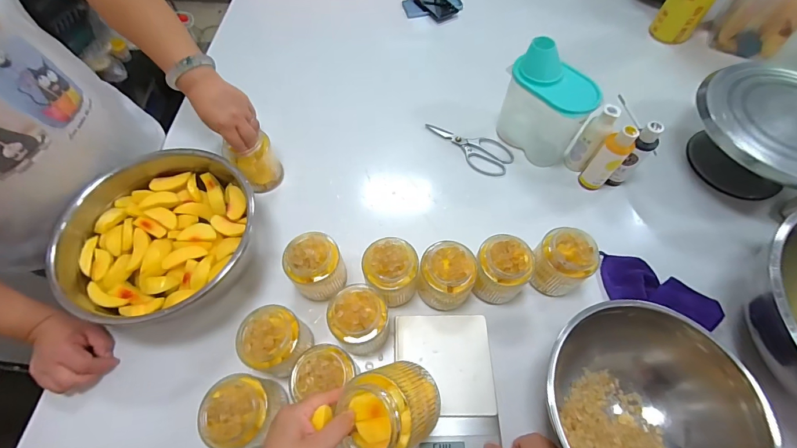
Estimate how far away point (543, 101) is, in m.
0.63
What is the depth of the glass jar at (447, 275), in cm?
54.7
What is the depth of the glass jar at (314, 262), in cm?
55.8
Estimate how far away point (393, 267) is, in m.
0.51
